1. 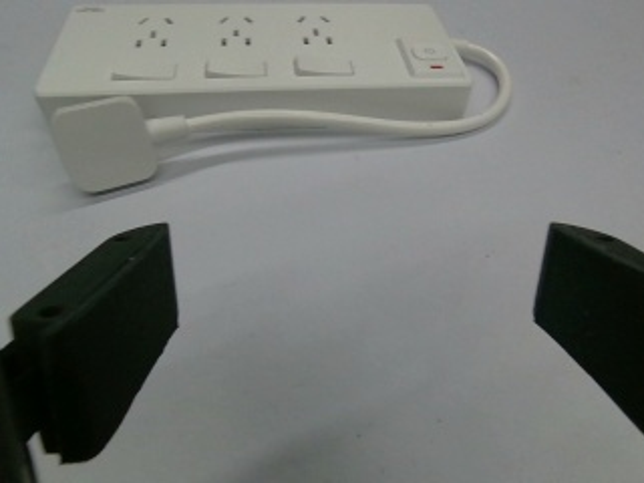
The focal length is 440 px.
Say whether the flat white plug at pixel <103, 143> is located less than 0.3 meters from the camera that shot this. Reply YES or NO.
YES
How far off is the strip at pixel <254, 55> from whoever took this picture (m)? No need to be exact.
0.23 meters
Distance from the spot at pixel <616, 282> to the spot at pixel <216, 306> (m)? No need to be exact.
0.13 meters
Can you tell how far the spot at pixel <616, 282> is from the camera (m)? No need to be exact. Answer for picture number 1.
0.08 meters
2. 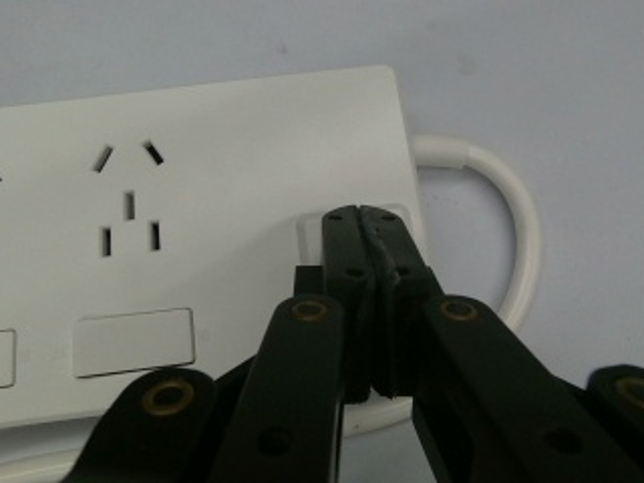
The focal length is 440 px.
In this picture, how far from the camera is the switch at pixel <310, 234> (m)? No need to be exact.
0.11 meters
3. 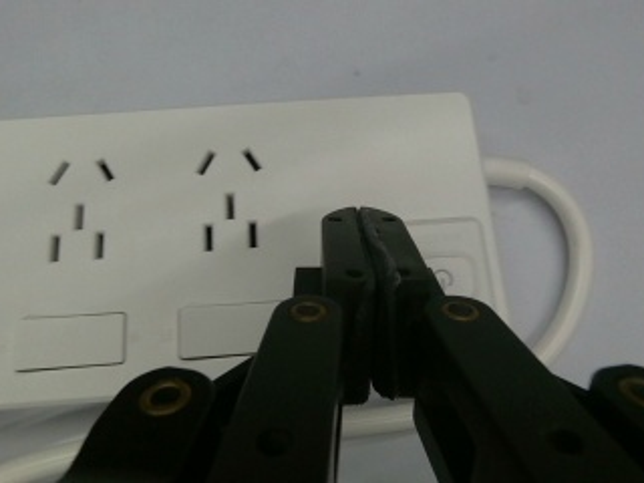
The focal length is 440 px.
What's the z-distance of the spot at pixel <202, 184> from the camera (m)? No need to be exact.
0.13 meters
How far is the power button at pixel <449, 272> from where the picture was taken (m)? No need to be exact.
0.12 meters
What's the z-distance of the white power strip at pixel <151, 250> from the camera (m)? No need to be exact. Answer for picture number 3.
0.12 meters
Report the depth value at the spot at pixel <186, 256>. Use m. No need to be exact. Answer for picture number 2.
0.11 meters
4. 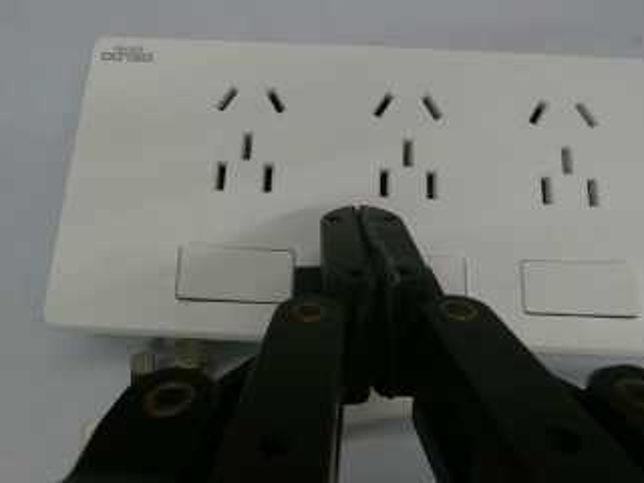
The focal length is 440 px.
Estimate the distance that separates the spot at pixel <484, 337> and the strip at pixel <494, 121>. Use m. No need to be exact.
0.08 meters
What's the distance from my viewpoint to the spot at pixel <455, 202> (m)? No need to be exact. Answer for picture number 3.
0.13 meters
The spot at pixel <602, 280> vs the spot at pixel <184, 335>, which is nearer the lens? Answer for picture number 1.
The spot at pixel <602, 280>
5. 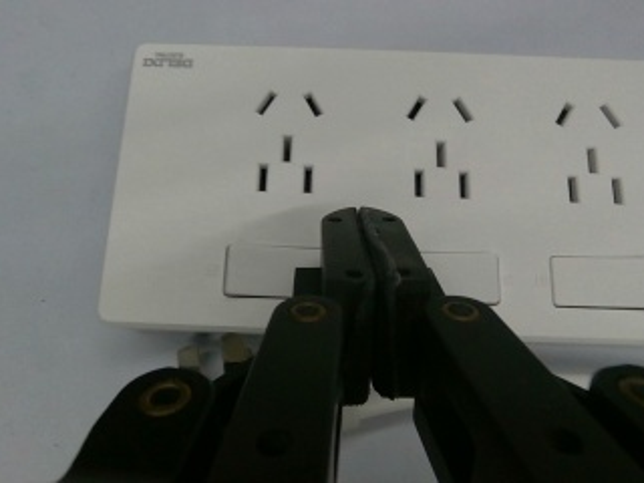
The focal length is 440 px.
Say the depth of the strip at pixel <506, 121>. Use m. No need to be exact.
0.13 meters
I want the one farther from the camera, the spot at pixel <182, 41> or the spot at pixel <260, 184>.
The spot at pixel <182, 41>
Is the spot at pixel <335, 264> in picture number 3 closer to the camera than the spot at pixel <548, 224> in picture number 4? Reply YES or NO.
YES
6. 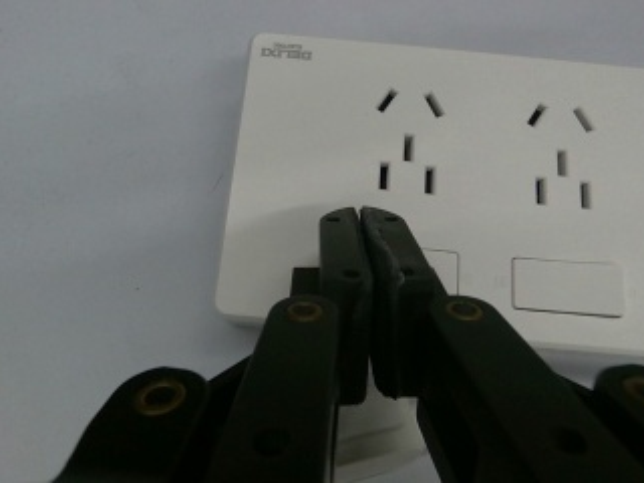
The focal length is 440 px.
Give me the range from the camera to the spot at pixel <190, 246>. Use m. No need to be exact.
0.14 meters
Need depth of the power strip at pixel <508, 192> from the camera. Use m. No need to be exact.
0.12 meters
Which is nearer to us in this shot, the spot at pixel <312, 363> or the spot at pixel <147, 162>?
The spot at pixel <312, 363>
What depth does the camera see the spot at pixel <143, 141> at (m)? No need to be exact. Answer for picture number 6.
0.15 meters
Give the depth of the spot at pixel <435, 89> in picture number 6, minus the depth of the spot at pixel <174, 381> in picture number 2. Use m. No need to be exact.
0.06 meters
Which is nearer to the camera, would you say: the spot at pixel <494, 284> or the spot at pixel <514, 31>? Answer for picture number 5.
The spot at pixel <494, 284>
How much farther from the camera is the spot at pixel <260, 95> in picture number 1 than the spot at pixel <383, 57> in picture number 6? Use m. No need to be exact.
0.08 meters
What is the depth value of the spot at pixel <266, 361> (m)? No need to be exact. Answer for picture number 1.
0.15 meters
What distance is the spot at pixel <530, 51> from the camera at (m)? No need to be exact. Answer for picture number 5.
0.16 meters
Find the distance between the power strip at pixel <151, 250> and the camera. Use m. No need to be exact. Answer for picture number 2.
0.11 meters
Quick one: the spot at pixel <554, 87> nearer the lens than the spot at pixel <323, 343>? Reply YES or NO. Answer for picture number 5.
NO
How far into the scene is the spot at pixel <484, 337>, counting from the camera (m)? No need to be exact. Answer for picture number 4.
0.07 meters
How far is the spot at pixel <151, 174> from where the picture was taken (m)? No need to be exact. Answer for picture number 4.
0.12 meters
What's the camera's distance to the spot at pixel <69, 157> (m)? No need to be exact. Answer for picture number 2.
0.12 meters
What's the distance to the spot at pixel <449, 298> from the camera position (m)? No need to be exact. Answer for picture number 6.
0.08 meters
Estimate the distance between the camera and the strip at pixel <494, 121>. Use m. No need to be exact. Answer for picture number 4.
0.12 meters
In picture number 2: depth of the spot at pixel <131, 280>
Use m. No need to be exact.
0.11 meters
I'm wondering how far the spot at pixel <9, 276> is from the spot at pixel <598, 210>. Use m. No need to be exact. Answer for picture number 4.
0.17 meters
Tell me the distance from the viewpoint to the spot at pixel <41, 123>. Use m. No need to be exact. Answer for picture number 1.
0.22 meters
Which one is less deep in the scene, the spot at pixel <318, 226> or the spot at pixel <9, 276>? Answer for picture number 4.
The spot at pixel <318, 226>
